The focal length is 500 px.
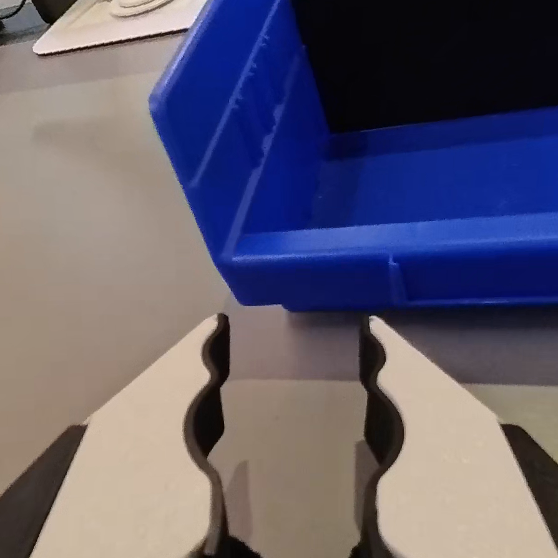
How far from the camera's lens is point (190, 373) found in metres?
0.10

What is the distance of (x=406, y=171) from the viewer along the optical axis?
272 mm

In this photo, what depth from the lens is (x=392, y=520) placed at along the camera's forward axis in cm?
6.9

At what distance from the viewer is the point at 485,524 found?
0.07 meters

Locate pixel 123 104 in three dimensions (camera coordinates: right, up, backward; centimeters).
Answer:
(-12.0, 12.8, -43.1)

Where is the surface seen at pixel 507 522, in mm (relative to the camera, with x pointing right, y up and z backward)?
(34, -36, -67)

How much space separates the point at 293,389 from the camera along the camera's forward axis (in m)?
0.20

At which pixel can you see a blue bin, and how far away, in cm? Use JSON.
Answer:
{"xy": [543, 265], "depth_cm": 15.3}

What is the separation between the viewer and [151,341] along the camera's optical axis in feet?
0.79

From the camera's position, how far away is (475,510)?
0.228 ft

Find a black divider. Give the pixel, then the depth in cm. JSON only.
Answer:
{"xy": [543, 19], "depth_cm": 24.6}

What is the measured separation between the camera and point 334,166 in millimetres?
292
